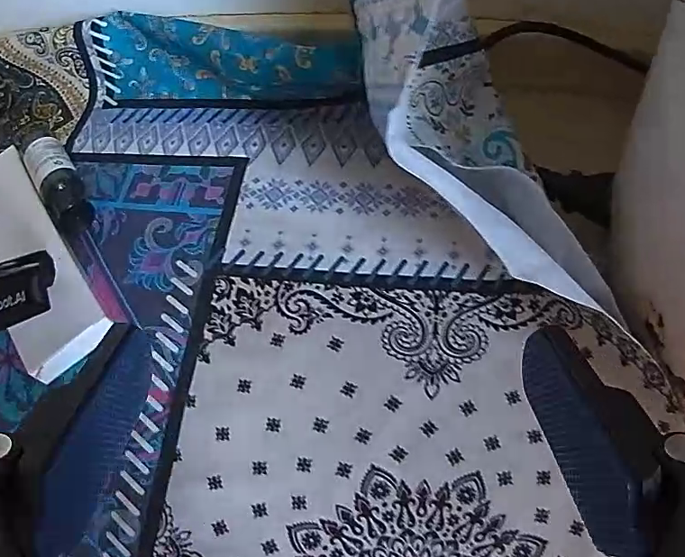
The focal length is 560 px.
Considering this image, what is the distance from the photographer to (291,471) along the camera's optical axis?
0.729 ft

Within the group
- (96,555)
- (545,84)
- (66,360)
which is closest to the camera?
(96,555)

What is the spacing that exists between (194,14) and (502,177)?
21.6 centimetres

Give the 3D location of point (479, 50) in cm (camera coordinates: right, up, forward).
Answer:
(6.5, 10.4, 23.8)

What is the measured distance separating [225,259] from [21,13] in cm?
23.8

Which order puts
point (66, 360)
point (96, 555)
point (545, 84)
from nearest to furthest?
point (96, 555) < point (66, 360) < point (545, 84)

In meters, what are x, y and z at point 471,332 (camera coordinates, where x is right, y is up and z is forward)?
(0.058, -0.025, 0.245)

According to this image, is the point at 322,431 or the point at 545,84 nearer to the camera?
the point at 322,431

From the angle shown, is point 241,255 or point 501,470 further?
point 241,255

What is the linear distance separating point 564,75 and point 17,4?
1.184ft

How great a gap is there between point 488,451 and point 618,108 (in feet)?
0.691

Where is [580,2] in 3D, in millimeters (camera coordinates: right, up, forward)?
(132, 145, 255)

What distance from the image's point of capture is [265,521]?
0.213 meters

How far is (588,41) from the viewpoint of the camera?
26.8 centimetres

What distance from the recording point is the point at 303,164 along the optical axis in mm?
298

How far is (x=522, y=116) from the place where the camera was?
297 millimetres

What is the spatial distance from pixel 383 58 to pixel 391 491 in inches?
6.58

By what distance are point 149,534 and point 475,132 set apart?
23.5 centimetres

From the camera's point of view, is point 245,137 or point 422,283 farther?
point 245,137

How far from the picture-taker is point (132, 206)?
0.961 ft

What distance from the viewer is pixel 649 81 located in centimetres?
19.4

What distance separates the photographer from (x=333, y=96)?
301 millimetres

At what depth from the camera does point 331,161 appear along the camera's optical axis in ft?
0.974
